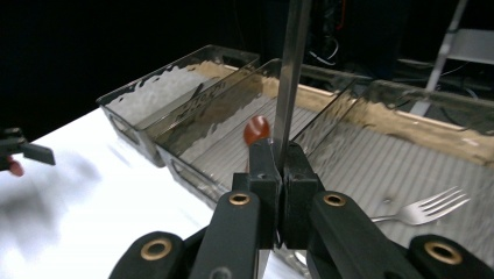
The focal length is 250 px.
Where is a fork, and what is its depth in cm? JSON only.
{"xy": [428, 209], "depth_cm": 27.5}
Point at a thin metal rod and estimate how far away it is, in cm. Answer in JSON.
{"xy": [298, 12], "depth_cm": 6.8}
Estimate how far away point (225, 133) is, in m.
0.424
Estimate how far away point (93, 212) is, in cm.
34.5
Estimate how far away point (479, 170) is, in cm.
30.3
